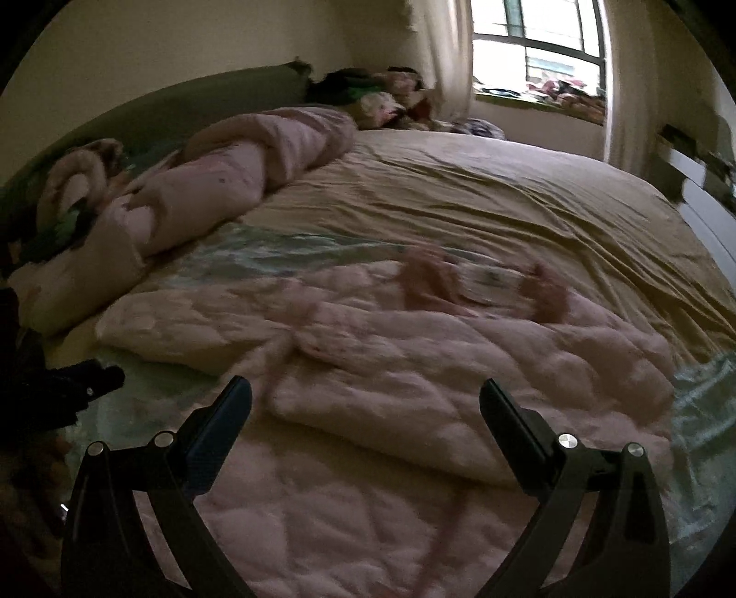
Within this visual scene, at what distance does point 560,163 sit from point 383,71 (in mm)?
1998

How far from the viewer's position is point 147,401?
29.0 cm

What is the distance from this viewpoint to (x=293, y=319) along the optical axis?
0.346 m

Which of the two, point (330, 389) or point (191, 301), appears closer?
point (330, 389)

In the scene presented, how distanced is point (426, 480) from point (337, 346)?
15.1 cm

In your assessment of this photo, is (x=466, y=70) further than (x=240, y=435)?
Yes

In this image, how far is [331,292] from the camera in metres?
0.373

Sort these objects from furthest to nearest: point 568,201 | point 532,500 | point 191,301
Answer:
1. point 568,201
2. point 191,301
3. point 532,500

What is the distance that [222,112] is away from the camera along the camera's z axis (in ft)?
3.543

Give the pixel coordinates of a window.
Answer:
[542,60]

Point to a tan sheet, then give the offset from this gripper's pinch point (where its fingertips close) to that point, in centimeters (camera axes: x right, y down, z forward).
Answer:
[507, 193], offset (35.4, -31.0, 48.2)

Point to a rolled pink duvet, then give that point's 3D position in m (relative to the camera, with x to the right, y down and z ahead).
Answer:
(221,184), at (-0.377, -0.306, 0.620)

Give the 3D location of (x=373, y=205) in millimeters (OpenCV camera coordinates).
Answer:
(18, -222, 629)

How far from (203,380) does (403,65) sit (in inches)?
106.89

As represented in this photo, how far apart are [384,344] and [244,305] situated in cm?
22.1

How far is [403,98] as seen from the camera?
5.218 ft

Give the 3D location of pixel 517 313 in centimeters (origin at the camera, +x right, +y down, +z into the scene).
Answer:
(18.3, 1.3, 30.6)

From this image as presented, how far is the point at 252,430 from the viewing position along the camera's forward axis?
236 millimetres

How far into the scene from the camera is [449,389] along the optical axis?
0.713ft

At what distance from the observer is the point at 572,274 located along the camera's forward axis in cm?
37.3
